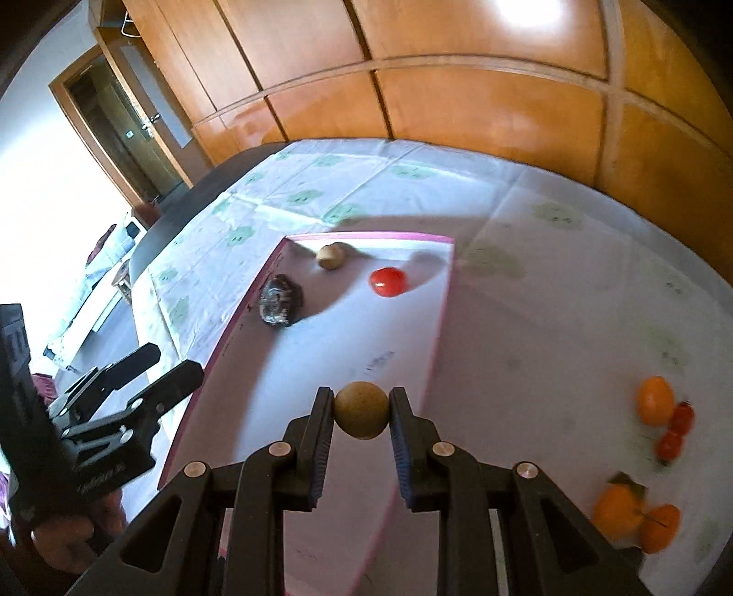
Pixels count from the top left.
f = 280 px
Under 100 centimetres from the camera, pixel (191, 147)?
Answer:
Nope.
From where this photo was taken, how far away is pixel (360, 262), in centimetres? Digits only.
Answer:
28.3
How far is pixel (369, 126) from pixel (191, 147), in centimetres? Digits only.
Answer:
190.4
